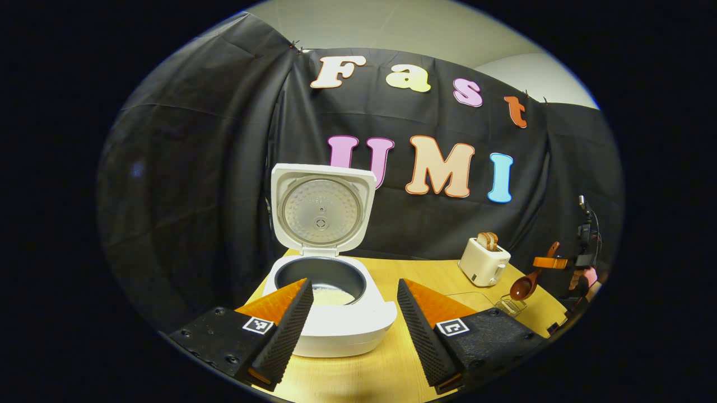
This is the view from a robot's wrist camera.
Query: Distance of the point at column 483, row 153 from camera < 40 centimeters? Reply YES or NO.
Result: NO.
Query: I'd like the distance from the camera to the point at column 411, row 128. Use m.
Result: Approximately 0.733 meters.
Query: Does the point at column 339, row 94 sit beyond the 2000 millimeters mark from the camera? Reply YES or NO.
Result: NO.
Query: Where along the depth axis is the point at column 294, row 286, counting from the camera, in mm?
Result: Approximately 123 millimeters.
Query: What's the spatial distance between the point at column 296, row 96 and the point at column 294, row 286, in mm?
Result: Approximately 980 millimeters.
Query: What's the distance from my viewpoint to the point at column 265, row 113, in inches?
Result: Approximately 25.8 inches.
